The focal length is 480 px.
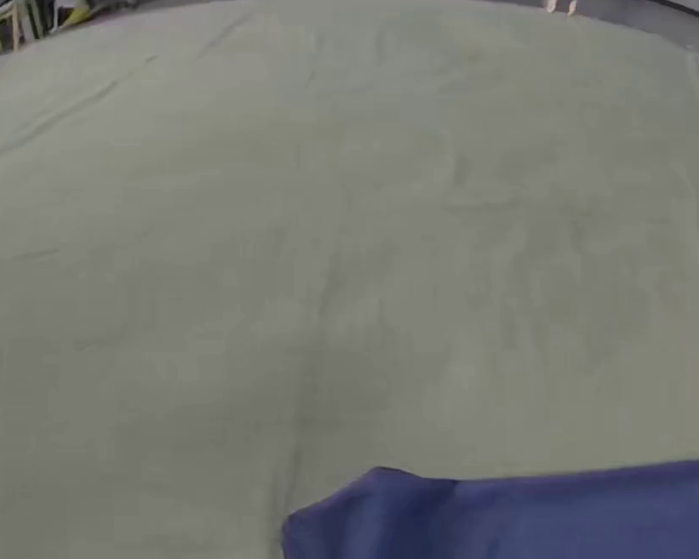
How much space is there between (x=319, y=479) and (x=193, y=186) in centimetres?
25.7

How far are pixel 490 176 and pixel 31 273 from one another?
34.6 cm

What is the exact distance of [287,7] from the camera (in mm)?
837

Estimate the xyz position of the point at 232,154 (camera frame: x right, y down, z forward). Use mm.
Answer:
(-97, -107, 400)

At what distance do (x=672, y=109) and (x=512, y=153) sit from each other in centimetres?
35.1

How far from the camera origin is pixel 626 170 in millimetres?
396

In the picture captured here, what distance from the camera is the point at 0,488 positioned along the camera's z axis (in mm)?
193

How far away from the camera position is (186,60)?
2.015ft

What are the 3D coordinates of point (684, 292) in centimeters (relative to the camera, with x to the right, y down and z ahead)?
(22.6, -0.3, 28.0)

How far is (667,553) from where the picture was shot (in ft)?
0.481

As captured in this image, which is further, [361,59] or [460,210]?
[361,59]

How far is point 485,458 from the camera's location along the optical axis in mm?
199

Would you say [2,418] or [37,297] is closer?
[2,418]

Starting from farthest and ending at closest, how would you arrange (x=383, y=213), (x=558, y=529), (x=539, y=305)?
(x=383, y=213) > (x=539, y=305) > (x=558, y=529)

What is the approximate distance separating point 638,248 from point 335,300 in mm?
220

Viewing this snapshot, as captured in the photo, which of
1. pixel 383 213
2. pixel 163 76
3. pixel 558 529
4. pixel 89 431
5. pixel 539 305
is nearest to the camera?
pixel 558 529

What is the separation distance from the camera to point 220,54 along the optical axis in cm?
62.2

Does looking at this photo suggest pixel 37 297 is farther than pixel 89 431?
Yes

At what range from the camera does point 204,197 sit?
0.353m

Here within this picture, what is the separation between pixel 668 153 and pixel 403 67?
1.021 feet

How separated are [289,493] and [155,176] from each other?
0.293 m

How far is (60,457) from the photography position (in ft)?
0.673

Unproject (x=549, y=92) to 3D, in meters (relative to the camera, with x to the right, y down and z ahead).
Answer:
(0.222, -0.232, 0.523)
